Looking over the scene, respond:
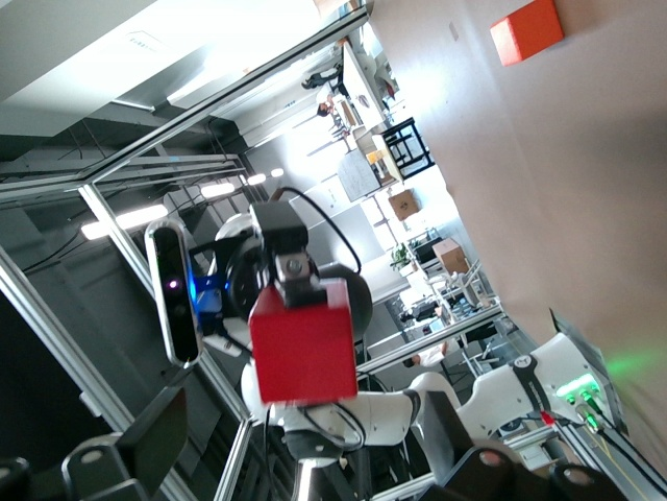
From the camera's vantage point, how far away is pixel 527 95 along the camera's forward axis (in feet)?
1.848

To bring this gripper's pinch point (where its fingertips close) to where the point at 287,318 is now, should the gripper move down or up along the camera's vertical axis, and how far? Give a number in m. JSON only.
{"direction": "up", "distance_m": 0.020}

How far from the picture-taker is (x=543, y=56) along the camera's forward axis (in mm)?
483

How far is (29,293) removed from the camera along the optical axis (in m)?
1.007

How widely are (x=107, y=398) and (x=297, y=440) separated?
620 millimetres

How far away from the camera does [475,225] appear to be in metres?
1.316

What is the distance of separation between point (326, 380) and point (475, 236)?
124.5 centimetres

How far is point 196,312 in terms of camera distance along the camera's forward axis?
32.6 centimetres

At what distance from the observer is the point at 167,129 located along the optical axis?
1.416m

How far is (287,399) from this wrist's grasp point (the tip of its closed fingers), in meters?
0.094

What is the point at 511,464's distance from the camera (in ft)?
0.336

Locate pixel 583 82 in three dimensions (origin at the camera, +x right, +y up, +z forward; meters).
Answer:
(0.267, 0.183, 0.432)

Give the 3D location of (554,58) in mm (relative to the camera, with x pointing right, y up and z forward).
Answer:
(252, 223, 461)

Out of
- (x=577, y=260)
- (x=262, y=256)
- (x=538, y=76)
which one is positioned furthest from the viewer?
(x=577, y=260)

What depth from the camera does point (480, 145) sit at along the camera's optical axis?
868 millimetres

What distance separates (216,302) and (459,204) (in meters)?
1.217

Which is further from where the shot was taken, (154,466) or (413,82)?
(413,82)

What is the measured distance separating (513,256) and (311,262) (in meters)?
0.909

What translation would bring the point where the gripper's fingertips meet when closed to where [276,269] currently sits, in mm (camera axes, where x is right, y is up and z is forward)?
(-29, 48, 110)

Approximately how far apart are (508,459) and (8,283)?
47.85 inches

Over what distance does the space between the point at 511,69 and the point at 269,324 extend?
53.8 centimetres

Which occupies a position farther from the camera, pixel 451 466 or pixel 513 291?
pixel 513 291

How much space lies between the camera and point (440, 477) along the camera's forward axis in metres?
0.125

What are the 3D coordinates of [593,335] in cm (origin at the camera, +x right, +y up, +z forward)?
(48.8, -15.8, 75.9)

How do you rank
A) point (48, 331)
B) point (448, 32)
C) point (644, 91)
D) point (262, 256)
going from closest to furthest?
1. point (262, 256)
2. point (644, 91)
3. point (448, 32)
4. point (48, 331)

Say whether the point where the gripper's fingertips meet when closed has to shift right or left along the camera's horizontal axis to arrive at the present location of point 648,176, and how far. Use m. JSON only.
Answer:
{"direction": "right", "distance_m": 0.327}

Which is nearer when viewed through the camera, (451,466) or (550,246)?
(451,466)
